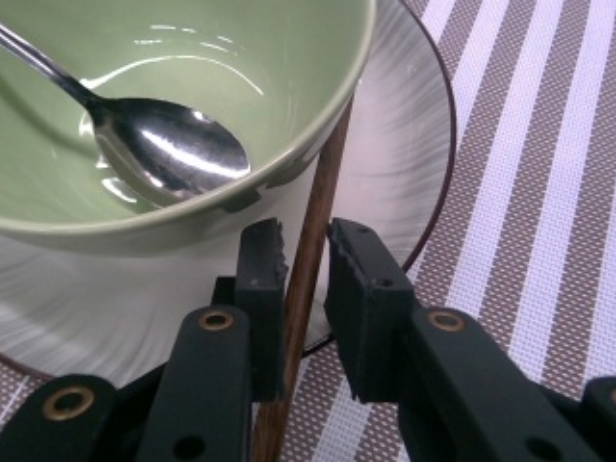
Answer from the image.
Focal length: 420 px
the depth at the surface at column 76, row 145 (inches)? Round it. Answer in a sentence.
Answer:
Measured from the camera, the surface at column 76, row 145 is 6 inches away.
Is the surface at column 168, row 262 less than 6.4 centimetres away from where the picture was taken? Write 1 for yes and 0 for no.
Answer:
0
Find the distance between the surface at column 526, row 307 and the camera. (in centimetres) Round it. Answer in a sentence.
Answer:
Looking through the camera, the surface at column 526, row 307 is about 15 centimetres away.
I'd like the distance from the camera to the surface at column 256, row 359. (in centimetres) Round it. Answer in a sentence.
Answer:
From where the picture was taken, the surface at column 256, row 359 is about 7 centimetres away.
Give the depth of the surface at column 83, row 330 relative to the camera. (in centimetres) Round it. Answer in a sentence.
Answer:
The distance between the lens and the surface at column 83, row 330 is 11 centimetres.
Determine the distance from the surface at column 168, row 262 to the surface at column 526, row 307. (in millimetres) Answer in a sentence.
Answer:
The distance of the surface at column 168, row 262 from the surface at column 526, row 307 is about 122 millimetres.
